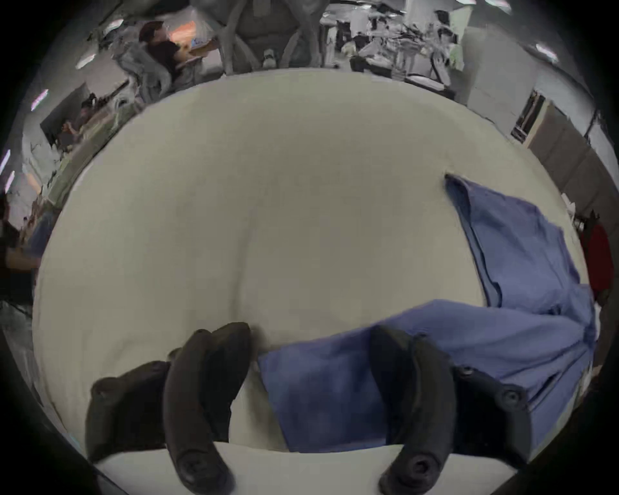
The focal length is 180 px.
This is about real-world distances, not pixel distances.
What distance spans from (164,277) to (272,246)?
88 mm

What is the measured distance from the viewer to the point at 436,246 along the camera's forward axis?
11.4cm

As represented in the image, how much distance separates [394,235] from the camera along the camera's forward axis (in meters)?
0.119

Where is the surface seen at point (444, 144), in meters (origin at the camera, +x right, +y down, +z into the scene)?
(0.186, -0.144, 0.183)

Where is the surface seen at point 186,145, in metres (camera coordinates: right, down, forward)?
(-0.169, -0.142, 0.189)

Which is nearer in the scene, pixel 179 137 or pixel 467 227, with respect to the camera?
pixel 467 227

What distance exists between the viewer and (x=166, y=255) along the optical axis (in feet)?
0.380

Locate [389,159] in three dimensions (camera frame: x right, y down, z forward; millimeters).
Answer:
(80, -89, 158)

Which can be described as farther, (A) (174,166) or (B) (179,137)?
(B) (179,137)

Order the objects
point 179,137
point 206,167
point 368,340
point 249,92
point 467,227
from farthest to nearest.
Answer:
1. point 249,92
2. point 179,137
3. point 206,167
4. point 467,227
5. point 368,340

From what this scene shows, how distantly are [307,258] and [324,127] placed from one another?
16.6 cm

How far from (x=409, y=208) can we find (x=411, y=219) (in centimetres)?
1.1

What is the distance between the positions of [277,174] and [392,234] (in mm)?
104

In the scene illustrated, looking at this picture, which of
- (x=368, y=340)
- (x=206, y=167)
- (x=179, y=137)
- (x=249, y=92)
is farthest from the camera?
(x=249, y=92)

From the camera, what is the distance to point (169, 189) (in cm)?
15.0

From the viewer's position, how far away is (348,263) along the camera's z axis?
111mm

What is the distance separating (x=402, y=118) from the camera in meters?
0.210

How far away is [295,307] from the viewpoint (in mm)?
99

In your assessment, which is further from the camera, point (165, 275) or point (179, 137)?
point (179, 137)

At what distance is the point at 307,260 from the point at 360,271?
3.3 centimetres

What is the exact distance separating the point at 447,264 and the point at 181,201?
0.745 feet

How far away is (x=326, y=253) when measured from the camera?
0.374 ft

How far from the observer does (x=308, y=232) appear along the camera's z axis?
0.121m
